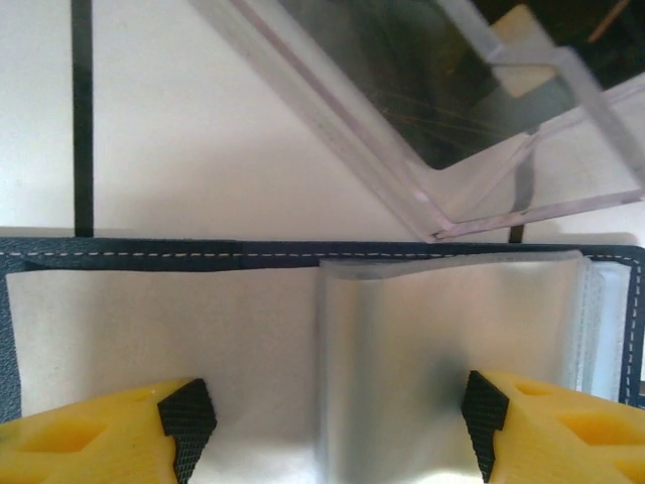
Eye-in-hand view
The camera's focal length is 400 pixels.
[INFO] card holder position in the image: [151, 250]
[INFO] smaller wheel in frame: N
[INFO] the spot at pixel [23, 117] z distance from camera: 8cm
